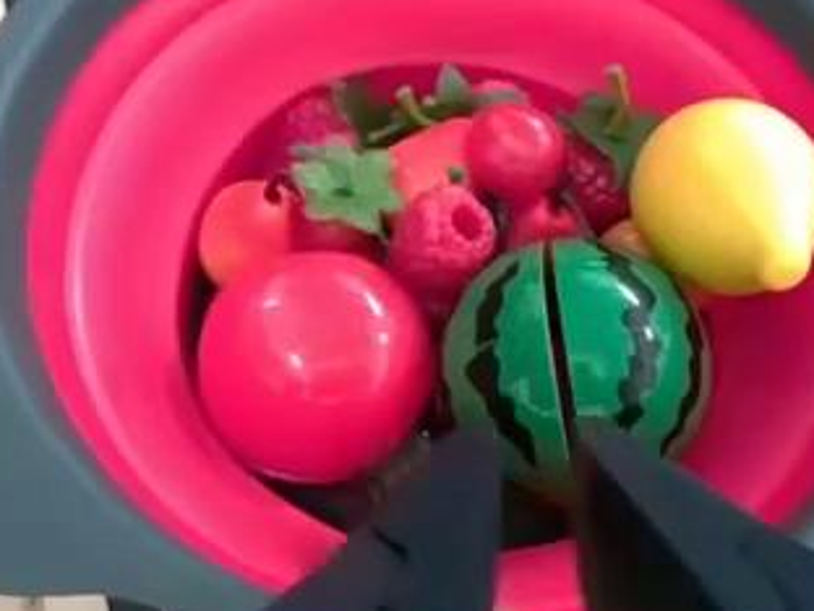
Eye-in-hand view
Prompt: If the robot turned its wrist camera as little as possible so that the small watermelon at [575, 359] ended up dead centre, would it turn right or left?
Response: right

Prompt: Taking error as where the robot ended minus where it should be, in image x increasing rightward: if it should be at the lemon at [731, 197] but ended at the small watermelon at [575, 359], is the error negative or positive?
Response: negative

Prompt: Trimming the picture strip by strip from its bottom, does the small watermelon at [575, 359] survive longer than the lemon at [731, 197]?
Response: no

Prompt: If this image were a map with north pointing up, which of the lemon at [731, 197] or the smooth red ball-shaped fruit at [311, 366] would lie further north?
Response: the lemon

Prompt: If image x increased to the left instead, would the x of the smooth red ball-shaped fruit at [311, 366] minus the x of the lemon at [731, 197] be negative or positive?
Response: positive

